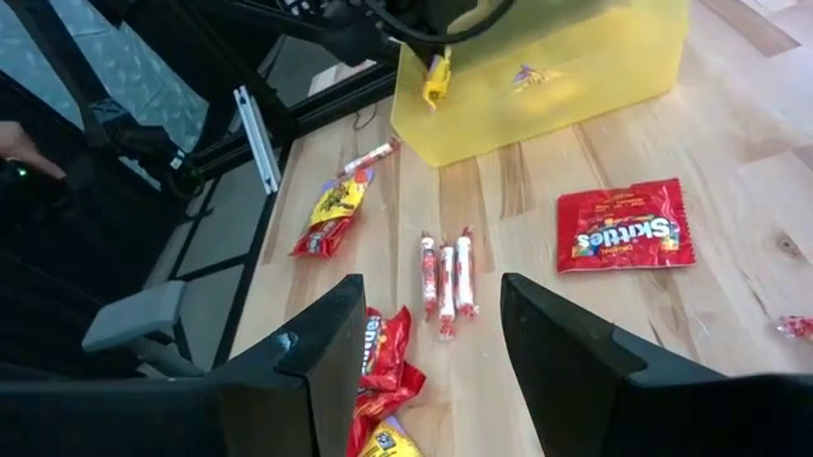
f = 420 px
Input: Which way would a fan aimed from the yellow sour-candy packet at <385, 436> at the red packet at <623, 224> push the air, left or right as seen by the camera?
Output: right
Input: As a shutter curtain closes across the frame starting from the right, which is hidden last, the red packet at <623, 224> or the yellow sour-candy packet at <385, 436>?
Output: the yellow sour-candy packet
